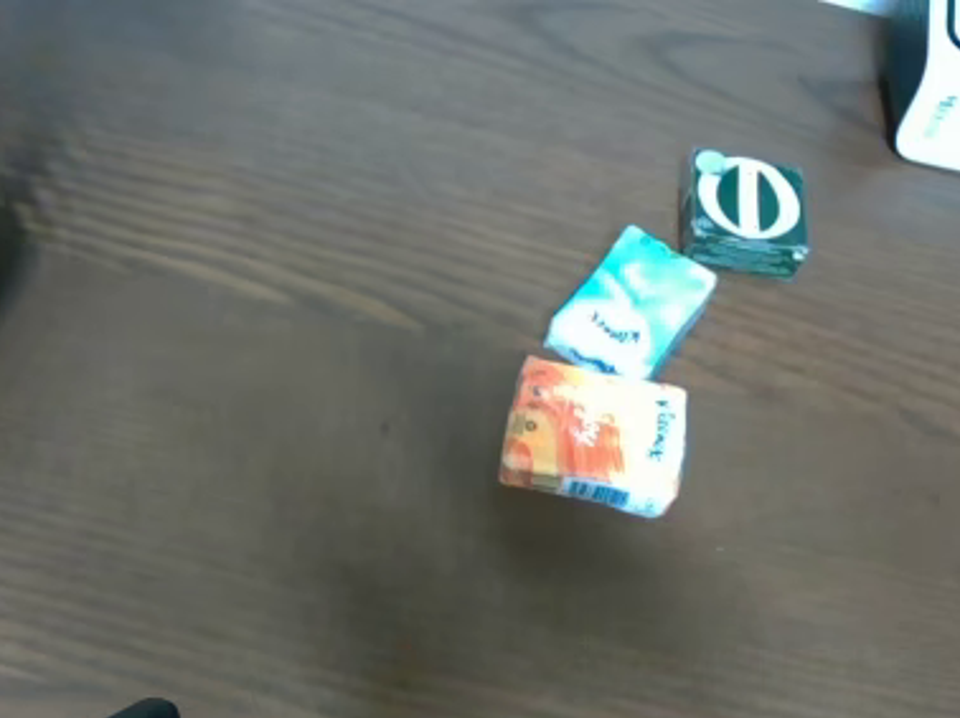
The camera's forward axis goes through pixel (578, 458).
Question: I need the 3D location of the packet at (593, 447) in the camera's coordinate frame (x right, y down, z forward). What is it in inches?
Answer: 0.2, -0.2, 13.5

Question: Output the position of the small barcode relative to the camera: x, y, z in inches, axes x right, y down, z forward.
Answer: 0.5, 0.6, 13.7

